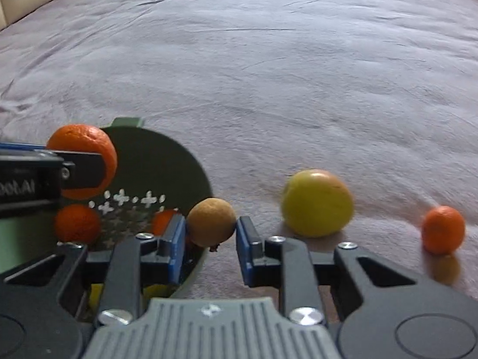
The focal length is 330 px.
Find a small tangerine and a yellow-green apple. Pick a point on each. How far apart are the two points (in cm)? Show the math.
Small tangerine: pixel (443, 228), depth ≈ 23.2 cm
Yellow-green apple: pixel (316, 202), depth ≈ 26.8 cm
Gap across the image ≈ 12.1 cm
Depth gap = 26.8 - 23.2 = 3.6 cm
Distance = √(gap across the image² + depth gap²) = √(12.1² + 3.6²) = 12.6 cm
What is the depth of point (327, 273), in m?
0.09
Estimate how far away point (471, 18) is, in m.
0.71
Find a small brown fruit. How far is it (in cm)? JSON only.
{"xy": [212, 222], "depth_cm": 13.8}
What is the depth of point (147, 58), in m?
0.60
